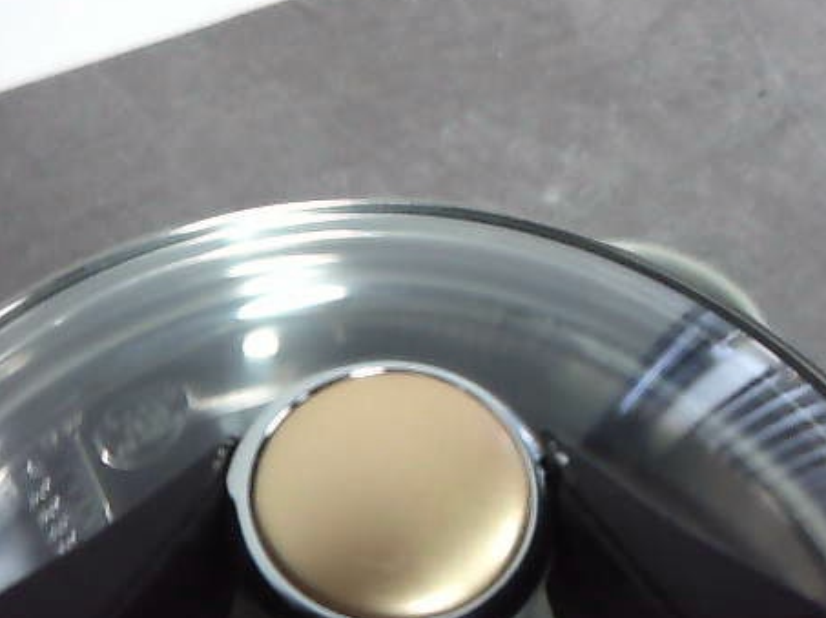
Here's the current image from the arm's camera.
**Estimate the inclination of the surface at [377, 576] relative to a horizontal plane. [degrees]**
5

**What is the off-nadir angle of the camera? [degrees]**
43

